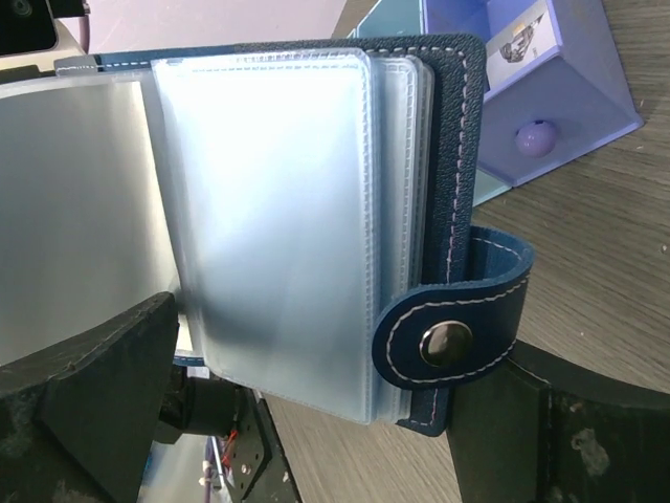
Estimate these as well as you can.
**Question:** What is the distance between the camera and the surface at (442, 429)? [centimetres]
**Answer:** about 11.7 centimetres

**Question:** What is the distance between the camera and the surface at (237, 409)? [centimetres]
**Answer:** about 50.5 centimetres

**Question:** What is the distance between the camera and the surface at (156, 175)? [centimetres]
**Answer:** about 11.9 centimetres

